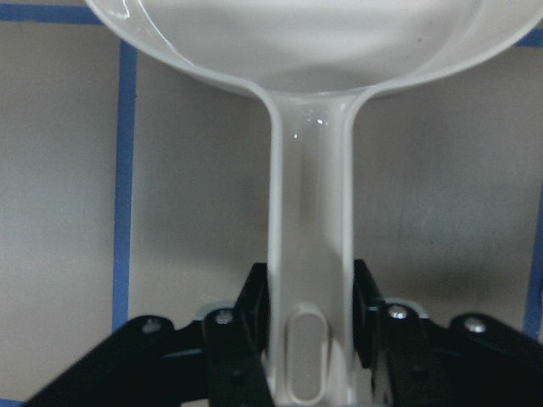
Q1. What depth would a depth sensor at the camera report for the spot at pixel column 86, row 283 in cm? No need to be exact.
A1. 23 cm

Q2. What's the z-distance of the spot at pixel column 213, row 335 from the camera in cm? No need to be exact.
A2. 10 cm

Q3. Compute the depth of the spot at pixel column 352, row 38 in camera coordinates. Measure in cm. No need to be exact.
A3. 20 cm

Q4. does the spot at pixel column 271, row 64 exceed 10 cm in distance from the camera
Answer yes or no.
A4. yes

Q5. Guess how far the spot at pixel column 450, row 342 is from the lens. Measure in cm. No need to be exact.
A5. 10 cm

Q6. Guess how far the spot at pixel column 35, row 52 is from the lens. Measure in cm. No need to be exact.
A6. 23 cm

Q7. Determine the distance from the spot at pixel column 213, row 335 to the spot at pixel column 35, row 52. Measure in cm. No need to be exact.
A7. 22 cm

